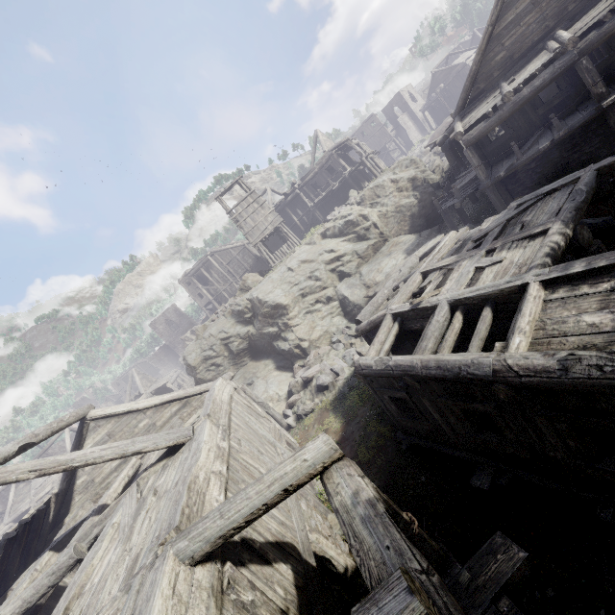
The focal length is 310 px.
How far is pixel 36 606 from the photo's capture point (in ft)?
26.3

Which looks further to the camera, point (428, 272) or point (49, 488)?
point (49, 488)

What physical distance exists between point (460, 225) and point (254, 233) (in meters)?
17.2

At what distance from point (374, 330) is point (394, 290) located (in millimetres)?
1941

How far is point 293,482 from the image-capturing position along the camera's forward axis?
4.10m

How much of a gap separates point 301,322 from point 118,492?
12.4 m

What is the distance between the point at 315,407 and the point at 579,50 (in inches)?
714

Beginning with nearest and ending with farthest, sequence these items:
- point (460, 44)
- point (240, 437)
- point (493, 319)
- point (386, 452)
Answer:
point (493, 319)
point (240, 437)
point (386, 452)
point (460, 44)

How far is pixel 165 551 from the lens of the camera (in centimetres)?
384

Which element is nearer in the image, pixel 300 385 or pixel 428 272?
pixel 428 272

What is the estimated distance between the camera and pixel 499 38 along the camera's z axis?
46.2 feet

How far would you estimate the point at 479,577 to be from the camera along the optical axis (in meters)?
4.16

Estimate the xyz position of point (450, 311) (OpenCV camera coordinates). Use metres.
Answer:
(3.63, 0.11, 7.83)

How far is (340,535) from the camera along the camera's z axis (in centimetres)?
880

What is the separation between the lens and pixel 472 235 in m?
10.5

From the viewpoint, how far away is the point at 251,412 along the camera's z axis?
1246 cm

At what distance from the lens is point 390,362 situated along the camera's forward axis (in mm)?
7641

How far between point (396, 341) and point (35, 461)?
401 inches

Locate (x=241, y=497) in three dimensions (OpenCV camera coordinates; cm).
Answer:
(-86, 249, 404)

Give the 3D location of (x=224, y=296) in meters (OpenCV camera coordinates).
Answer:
(-13.04, -1.73, 48.25)

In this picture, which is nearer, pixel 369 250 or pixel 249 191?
pixel 369 250

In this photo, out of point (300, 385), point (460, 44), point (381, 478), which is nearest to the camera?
point (381, 478)

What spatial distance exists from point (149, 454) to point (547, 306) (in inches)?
457
